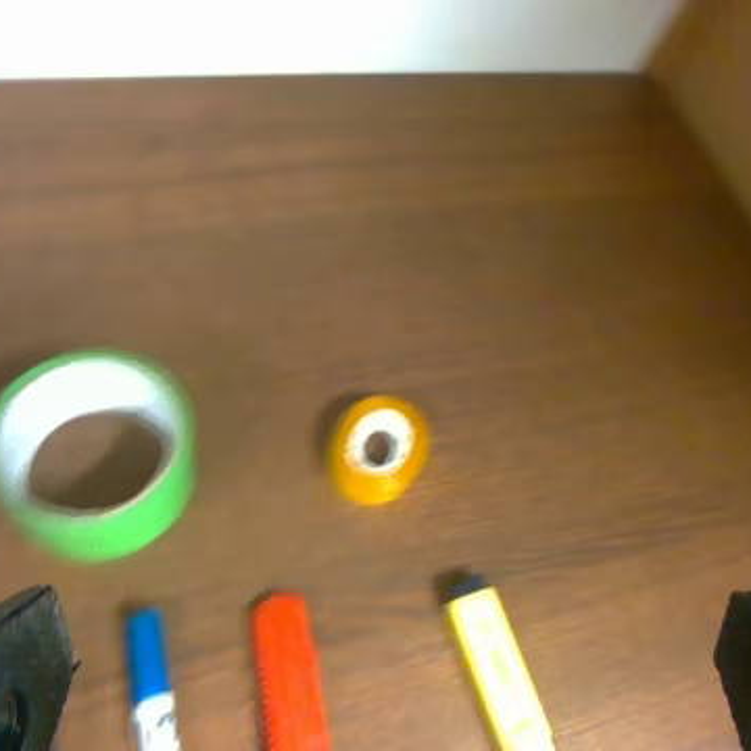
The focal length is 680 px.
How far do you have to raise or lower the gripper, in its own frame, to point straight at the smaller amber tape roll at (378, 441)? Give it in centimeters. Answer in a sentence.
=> The TCP, moving up or down in the gripper frame to center on the smaller amber tape roll at (378, 441), needs to go 12.8 centimeters down.
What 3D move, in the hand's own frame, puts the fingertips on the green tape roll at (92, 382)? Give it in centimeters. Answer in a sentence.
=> In the gripper frame, the offset from the fingertips to the green tape roll at (92, 382) is 15.5 centimeters left, 7.4 centimeters down and 23.4 centimeters forward.
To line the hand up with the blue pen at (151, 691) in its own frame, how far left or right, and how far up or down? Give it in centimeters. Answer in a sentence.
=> To center the blue pen at (151, 691) on the tool axis, the gripper moves 11.0 centimeters left and 17.9 centimeters down.
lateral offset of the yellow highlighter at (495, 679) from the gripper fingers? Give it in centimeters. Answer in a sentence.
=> To be in line with the yellow highlighter at (495, 679), the fingertips should slide 4.7 centimeters right.
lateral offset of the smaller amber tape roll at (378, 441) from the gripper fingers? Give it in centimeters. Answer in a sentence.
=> To be in line with the smaller amber tape roll at (378, 441), the fingertips should slide 1.3 centimeters left.
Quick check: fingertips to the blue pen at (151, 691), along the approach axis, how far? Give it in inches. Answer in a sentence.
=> Projected onto the approach axis, the distance from the fingertips to the blue pen at (151, 691) comes to 5.4 inches.
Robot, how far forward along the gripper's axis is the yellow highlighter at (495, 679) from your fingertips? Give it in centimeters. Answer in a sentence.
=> Along where the gripper points, the separation between its tips and the yellow highlighter at (495, 679) is 16.9 centimeters.
